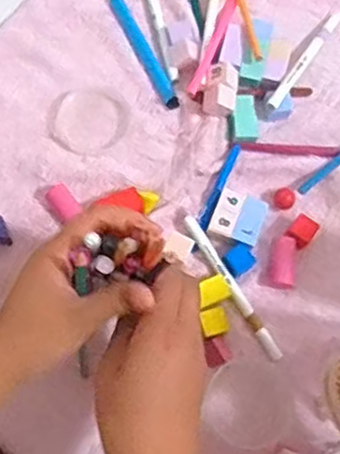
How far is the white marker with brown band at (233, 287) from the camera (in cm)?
54.5
